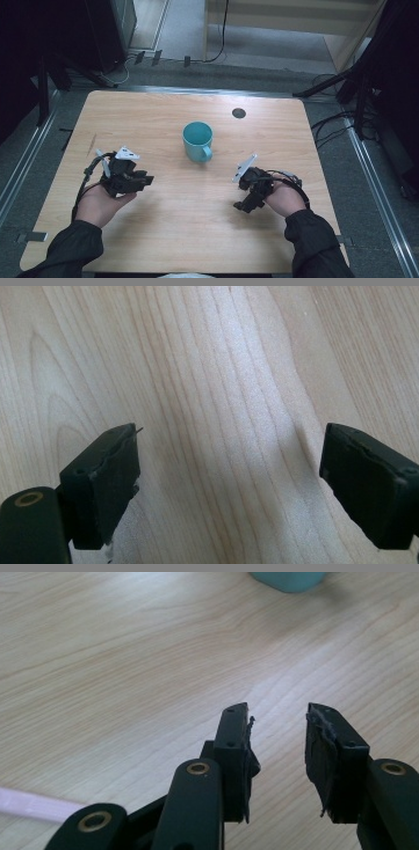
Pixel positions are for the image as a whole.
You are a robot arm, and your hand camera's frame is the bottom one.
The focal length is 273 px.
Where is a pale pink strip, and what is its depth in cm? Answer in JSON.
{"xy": [23, 801], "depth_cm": 14.9}
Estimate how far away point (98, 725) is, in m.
0.169
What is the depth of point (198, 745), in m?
0.172
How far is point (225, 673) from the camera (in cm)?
19.1
